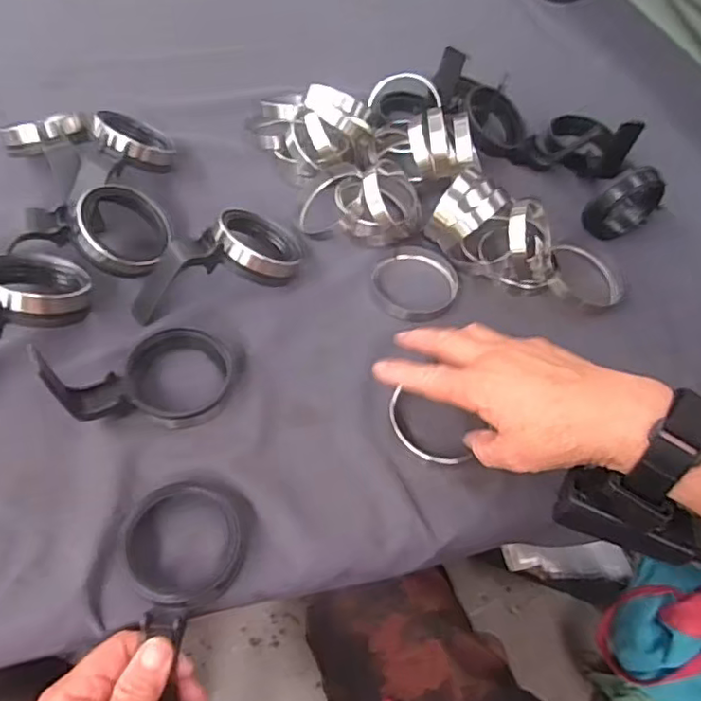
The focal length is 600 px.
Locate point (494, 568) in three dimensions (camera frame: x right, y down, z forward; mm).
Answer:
(201, 305, 838)

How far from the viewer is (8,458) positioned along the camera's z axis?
14.79 inches

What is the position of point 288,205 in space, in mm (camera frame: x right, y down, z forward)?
(-56, -131, 538)

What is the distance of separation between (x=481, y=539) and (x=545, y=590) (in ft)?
1.71

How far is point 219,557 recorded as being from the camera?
1.180 ft

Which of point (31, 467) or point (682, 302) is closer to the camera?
point (31, 467)

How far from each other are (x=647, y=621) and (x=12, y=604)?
665 millimetres

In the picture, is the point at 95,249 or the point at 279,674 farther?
the point at 279,674

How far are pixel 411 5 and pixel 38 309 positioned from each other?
65.4cm

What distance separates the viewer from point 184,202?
0.52 metres

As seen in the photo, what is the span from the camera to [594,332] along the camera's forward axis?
1.656 feet

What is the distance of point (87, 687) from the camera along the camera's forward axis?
304 mm

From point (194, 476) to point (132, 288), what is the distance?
0.558 feet

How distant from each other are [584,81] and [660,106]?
9.5 centimetres

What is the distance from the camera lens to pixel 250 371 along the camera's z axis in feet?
1.42

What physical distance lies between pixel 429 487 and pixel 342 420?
74 mm

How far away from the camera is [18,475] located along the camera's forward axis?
37.1 centimetres

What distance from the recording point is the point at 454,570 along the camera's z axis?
83.2 centimetres

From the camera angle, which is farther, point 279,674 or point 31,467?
point 279,674

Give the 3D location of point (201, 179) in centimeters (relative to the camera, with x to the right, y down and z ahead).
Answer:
(-13.5, -15.5, 54.3)

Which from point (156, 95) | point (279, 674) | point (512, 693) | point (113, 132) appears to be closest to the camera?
point (512, 693)

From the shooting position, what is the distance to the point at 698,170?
23.67 inches

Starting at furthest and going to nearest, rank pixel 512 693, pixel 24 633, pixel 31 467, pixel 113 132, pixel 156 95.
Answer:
pixel 156 95 → pixel 113 132 → pixel 512 693 → pixel 31 467 → pixel 24 633
